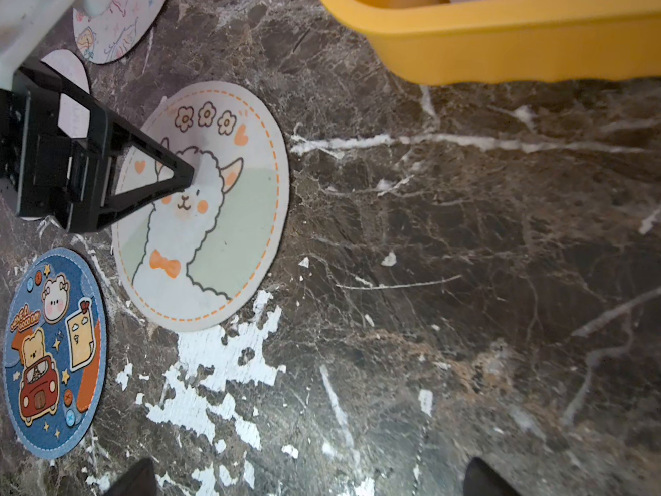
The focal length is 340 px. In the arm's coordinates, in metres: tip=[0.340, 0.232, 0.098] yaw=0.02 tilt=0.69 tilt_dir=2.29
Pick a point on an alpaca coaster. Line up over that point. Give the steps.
Alpaca coaster: at (195, 247)
Spot straight below the gripper: (398, 362)
Gap right in the picture ≈ -0.148 m
Gap up in the picture ≈ 0.058 m
Picture right, in the arm's axes = (cos(yaw), sin(yaw)) = (cos(0.02), sin(0.02)) = (1.000, 0.020)
Picture up, in the arm's axes = (-sin(yaw), cos(yaw)) = (-0.020, 1.000)
Move = gap right × picture right + gap up × picture up = -0.148 × (1.000, 0.020) + 0.058 × (-0.020, 1.000) = (-0.149, 0.055) m
Target = tip + move = (0.340, 0.232) + (-0.149, 0.055) = (0.191, 0.287) m
Length of the move = √((-0.149)² + 0.055²) = 0.159 m
Lined up before moving (within 0.02 m)? 0.159 ≥ 0.02, so no
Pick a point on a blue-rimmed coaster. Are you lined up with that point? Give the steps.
Blue-rimmed coaster: at (54, 347)
Spot straight below the gripper: (398, 362)
Gap right in the picture ≈ -0.321 m
Gap up in the picture ≈ -0.028 m (as if seen from straight overhead; perspective puts the point's pixel above the landing spot)
Picture right, in the arm's axes = (cos(yaw), sin(yaw)) = (cos(0.02), sin(0.02)) = (1.000, 0.020)
Picture up, in the arm's axes = (-sin(yaw), cos(yaw)) = (-0.020, 1.000)
Move = gap right × picture right + gap up × picture up = -0.321 × (1.000, 0.020) + (-0.028) × (-0.020, 1.000) = (-0.320, -0.034) m
Target = tip + move = (0.340, 0.232) + (-0.320, -0.034) = (0.020, 0.198) m
Length of the move = √((-0.320)² + (-0.034)²) = 0.322 m
Lined up (within 0.02 m)? 0.322 ≥ 0.02, so no
